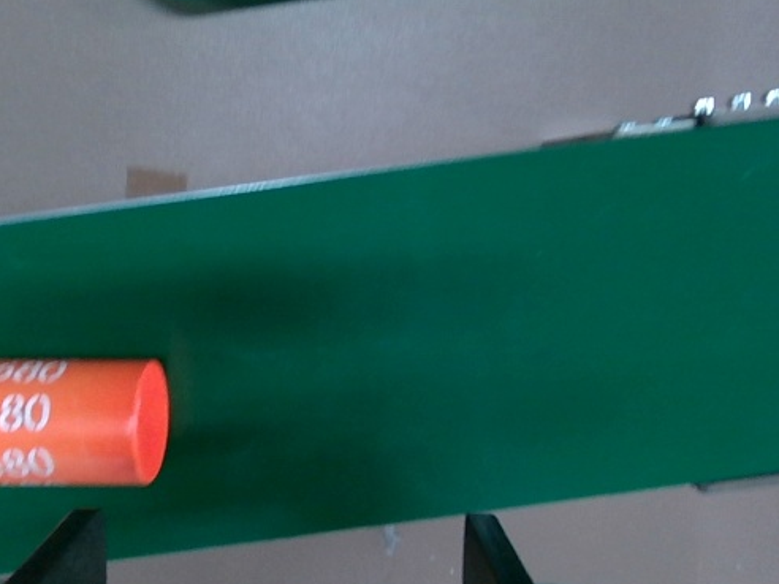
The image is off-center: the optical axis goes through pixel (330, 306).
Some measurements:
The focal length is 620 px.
Tell me the x, y, z offset in inches from the gripper's fingertips to the cylinder, along camera axes x forward, y right, z down.
[1.7, -4.0, -0.8]
